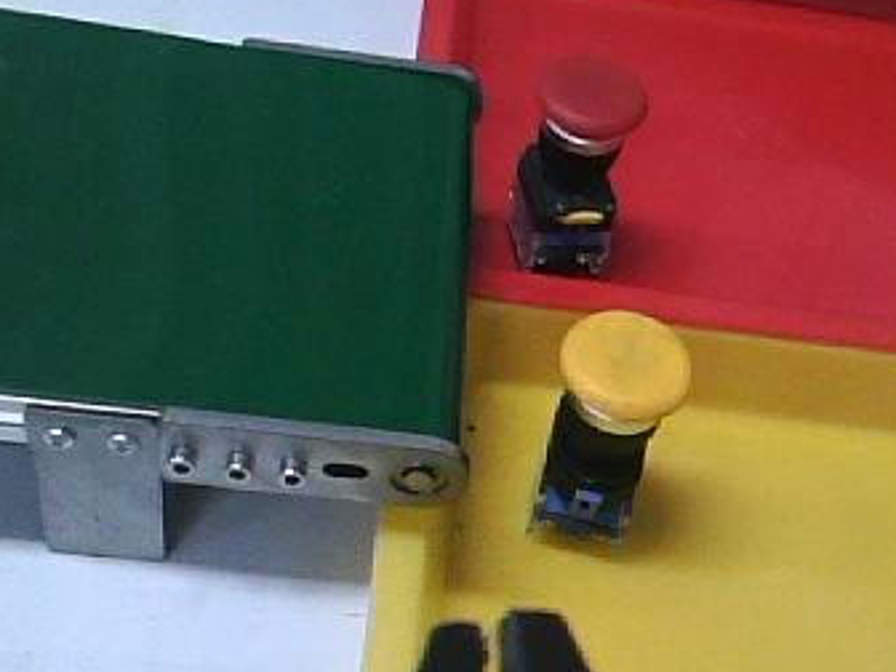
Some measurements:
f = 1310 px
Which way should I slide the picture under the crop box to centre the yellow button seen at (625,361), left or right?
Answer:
left
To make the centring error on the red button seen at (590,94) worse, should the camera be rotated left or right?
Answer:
left
